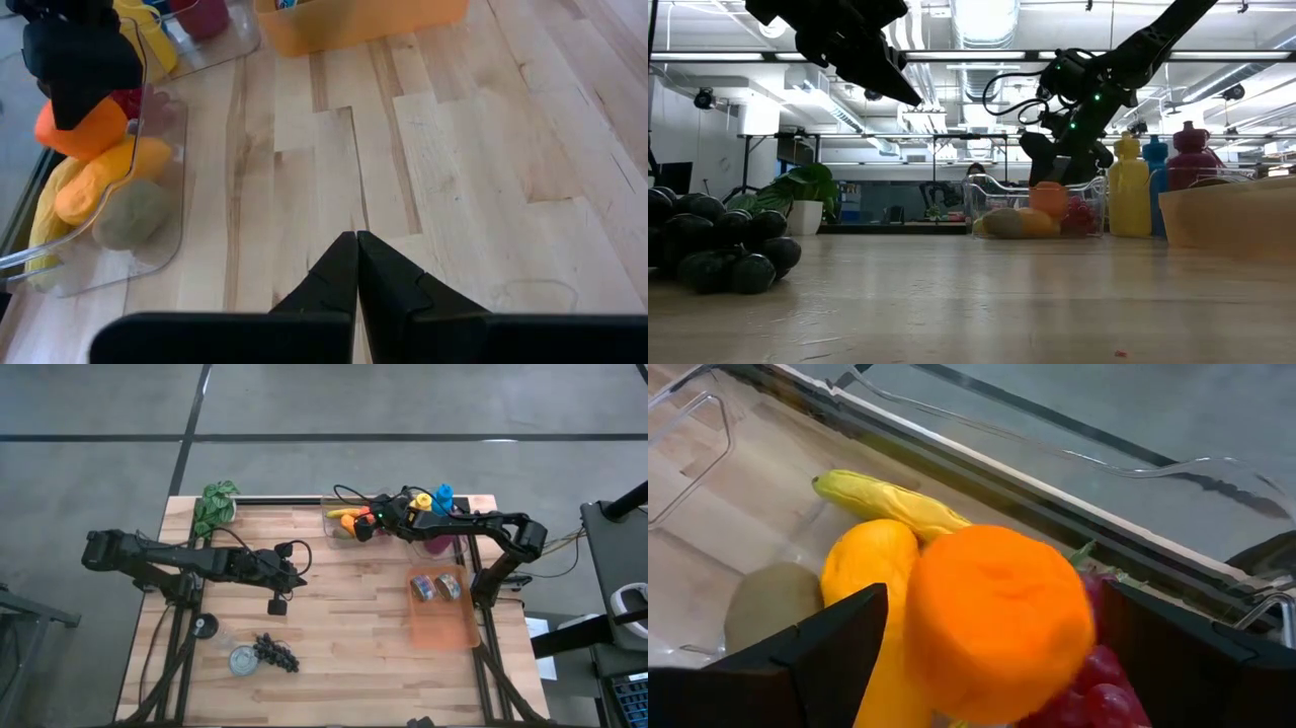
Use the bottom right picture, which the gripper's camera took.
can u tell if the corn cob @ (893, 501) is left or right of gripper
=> Left
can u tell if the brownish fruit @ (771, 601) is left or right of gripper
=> Left
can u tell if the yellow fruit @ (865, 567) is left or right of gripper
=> Left
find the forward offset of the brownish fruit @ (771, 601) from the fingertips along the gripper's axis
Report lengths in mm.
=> About 37 millimetres
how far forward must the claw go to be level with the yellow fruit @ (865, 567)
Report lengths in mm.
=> About 51 millimetres
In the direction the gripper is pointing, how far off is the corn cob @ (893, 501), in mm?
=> About 96 millimetres
